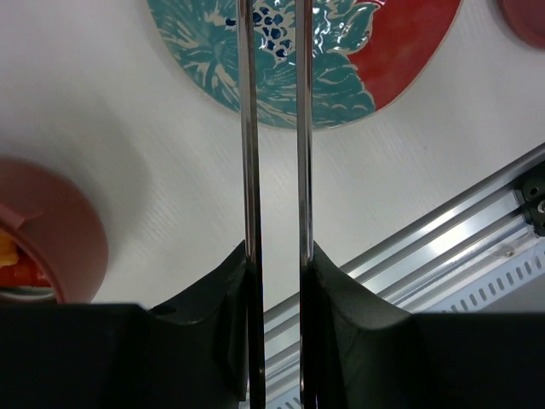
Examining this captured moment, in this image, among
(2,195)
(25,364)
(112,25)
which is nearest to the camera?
(25,364)

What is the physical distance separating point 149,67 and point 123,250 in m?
0.153

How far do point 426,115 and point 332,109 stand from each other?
0.089m

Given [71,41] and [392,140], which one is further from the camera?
[392,140]

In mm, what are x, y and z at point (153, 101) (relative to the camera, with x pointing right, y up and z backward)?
(-93, 78, -249)

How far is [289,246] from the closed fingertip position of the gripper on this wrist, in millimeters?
157

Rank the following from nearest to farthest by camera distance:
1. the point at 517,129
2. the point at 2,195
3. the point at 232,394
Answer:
the point at 232,394 → the point at 2,195 → the point at 517,129

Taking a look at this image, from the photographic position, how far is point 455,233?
1.044ft

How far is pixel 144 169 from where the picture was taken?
10.47 inches

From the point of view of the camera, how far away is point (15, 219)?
6.91 inches

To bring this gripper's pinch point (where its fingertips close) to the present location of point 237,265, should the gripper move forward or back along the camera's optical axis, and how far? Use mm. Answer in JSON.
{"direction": "back", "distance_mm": 39}

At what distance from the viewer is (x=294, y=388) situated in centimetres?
36.1

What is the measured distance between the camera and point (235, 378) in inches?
3.39

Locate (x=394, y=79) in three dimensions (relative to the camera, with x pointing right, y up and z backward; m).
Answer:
(0.086, 0.091, -0.240)

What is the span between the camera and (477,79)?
0.270m

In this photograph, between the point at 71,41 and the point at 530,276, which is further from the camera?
the point at 530,276

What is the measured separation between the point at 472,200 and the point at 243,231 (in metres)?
0.215

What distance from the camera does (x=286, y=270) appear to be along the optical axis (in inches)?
12.32

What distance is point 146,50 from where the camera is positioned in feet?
0.776

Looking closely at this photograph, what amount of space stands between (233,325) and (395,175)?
246mm

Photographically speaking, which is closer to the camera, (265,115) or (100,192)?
(265,115)

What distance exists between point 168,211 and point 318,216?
0.427ft

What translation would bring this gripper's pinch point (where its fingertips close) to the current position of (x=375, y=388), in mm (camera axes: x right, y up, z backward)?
(14, -8, 100)

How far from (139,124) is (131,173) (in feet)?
0.130

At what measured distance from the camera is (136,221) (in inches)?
11.04

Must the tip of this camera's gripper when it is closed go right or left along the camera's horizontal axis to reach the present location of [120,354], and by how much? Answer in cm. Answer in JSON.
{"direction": "left", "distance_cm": 1.7}

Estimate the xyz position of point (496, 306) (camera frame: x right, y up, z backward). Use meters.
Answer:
(0.236, -0.109, -0.354)
